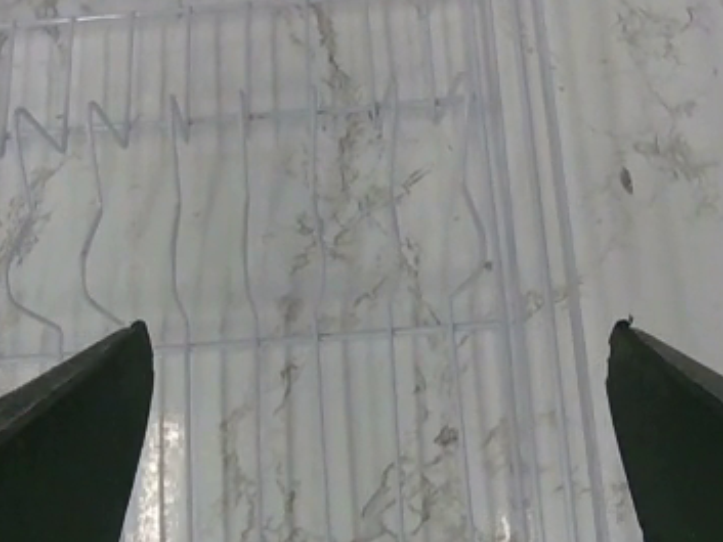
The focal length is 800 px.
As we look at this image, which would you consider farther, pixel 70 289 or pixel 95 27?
pixel 95 27

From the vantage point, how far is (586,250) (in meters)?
0.38

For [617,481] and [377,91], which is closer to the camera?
[617,481]

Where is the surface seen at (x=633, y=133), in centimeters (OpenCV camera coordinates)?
(13.6, -6.8, 39.2)

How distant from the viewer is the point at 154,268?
1.308 feet

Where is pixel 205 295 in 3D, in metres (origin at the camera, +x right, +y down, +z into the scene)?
(-0.076, 0.012, 0.394)

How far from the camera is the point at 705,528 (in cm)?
10.5

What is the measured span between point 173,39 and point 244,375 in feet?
0.60

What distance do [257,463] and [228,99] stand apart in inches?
7.20

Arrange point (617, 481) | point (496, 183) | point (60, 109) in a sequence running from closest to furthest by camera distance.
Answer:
point (617, 481)
point (496, 183)
point (60, 109)

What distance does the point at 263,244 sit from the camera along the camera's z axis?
0.40 m

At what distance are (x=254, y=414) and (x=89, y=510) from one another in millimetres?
262

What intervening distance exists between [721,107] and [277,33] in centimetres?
23.1

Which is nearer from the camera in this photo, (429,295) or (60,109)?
(429,295)

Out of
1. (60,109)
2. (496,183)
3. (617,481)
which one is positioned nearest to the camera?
(617,481)

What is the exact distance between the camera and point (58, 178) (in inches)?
16.23

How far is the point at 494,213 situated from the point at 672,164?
92 millimetres

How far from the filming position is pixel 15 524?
9.8 centimetres

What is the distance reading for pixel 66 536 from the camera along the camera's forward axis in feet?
0.37

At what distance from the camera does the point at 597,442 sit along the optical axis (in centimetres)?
36.5

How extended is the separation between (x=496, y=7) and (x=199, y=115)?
0.17 metres

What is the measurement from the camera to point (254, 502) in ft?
1.22

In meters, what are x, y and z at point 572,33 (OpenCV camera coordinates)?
(0.109, -0.123, 0.405)
